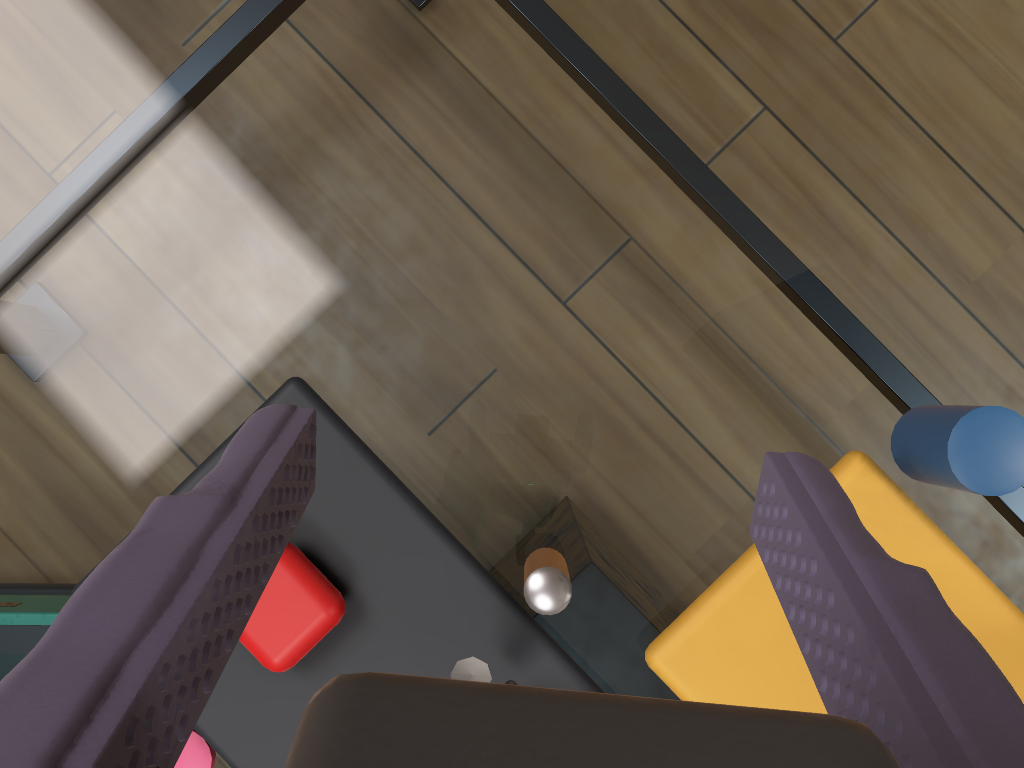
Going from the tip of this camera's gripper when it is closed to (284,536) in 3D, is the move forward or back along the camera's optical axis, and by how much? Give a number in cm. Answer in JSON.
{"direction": "back", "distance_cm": 2.2}

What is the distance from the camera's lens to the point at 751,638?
17.37 inches

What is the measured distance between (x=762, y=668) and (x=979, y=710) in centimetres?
36.2

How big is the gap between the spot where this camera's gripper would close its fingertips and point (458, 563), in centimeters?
29.2

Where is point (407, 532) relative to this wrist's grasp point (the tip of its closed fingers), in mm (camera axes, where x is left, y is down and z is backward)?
(56, 57, -282)

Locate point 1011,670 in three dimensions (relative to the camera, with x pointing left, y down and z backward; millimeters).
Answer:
(-240, 138, -438)

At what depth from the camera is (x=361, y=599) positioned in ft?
1.475

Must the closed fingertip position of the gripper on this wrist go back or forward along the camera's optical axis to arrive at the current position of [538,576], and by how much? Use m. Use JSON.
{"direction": "forward", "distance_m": 0.243}

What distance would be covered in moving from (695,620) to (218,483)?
0.351m

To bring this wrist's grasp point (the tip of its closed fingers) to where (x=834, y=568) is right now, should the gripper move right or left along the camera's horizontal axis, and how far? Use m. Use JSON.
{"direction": "right", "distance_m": 0.041}

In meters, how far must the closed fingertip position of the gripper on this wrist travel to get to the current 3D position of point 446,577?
0.294

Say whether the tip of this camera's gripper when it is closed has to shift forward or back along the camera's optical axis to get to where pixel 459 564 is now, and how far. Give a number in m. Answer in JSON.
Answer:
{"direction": "forward", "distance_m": 0.281}

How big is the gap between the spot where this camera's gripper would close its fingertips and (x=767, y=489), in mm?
41

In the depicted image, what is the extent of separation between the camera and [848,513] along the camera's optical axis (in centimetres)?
14.4

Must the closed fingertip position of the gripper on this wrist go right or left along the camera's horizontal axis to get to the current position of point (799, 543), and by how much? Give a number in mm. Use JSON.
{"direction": "right", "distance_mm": 40}

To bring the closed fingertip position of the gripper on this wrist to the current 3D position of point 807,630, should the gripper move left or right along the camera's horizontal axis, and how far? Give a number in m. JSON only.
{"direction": "right", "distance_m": 0.039}

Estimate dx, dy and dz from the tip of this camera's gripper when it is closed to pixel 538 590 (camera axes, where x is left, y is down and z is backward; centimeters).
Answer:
(-0.7, 7.7, -24.3)

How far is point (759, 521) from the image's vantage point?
16.4cm

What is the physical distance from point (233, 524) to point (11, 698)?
1.52 inches

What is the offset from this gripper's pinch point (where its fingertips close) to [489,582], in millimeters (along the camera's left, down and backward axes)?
(16, 82, -282)
